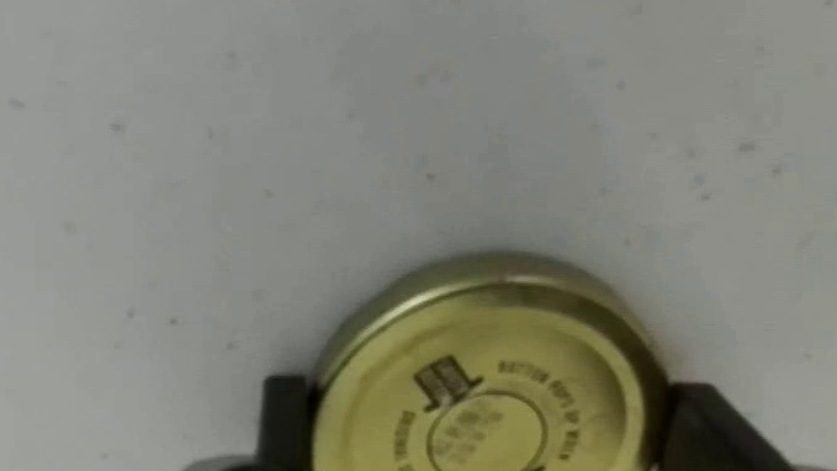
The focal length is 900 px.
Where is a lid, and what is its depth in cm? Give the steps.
Location: (486, 438)
Edges: (321, 402), (661, 428)
Apparent span = sqrt((661 - 321)^2 + (428 - 402)^2) = 341 px
Real span ≈ 6.1 cm
Distance from the camera = focal length * real span / apparent span = 900 * 6.1 / 341 = 16.1 cm
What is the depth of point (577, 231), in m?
0.154
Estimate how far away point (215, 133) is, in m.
0.143
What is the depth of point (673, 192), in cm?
15.1
